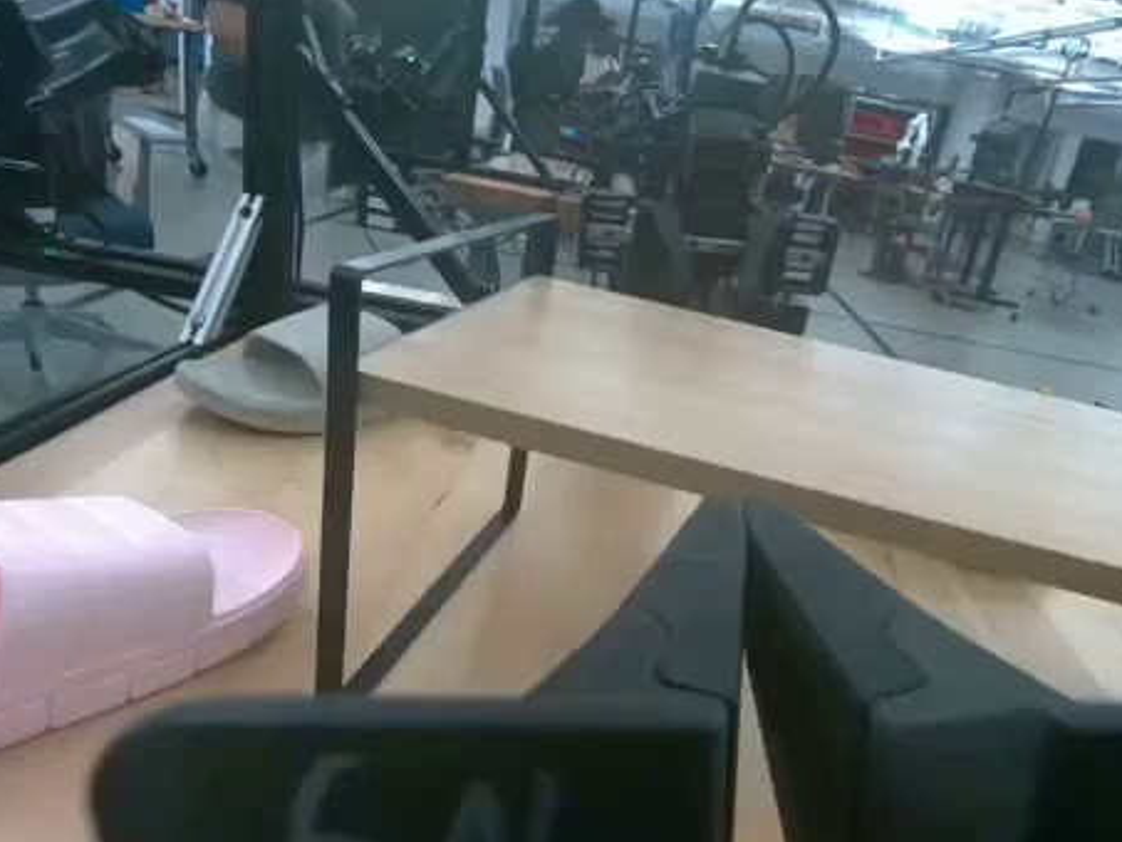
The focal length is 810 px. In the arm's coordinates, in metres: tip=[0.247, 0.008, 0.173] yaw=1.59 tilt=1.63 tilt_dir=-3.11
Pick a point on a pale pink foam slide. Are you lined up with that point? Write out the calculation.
Pale pink foam slide: at (55, 605)
Going straight down, the gripper lands: below the picture
Offset right in the picture ≈ -0.192 m
Offset up in the picture ≈ 0.139 m
Picture right, in the arm's axes = (cos(yaw), sin(yaw)) = (cos(1.59), sin(1.59)) = (-0.019, 1.000)
Picture up, in the arm's axes = (-sin(yaw), cos(yaw)) = (-1.000, -0.019)
Move = offset right * picture right + offset up * picture up = -0.192 * (-0.019, 1.000) + 0.139 * (-1.000, -0.019) = (-0.135, -0.195) m
New position = tip + move = (0.247, 0.008) + (-0.135, -0.195) = (0.112, -0.187) m
Length of the move = sqrt((-0.135)^2 + (-0.195)^2) = 0.237 m
Lined up (within 0.02 m)? 0.237 >= 0.02, so no
